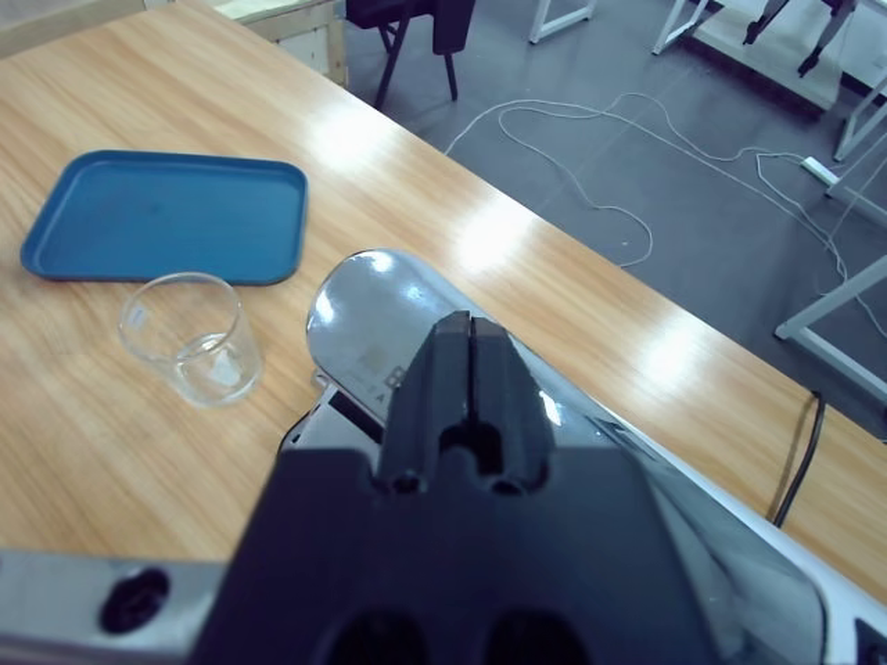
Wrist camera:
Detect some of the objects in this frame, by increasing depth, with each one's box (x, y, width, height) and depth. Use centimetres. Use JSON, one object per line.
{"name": "clear glass cup", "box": [118, 273, 144, 133], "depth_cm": 34.8}
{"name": "blue tray", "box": [21, 151, 287, 133], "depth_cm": 39.6}
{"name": "white power strip", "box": [801, 157, 37, 30], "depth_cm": 224.8}

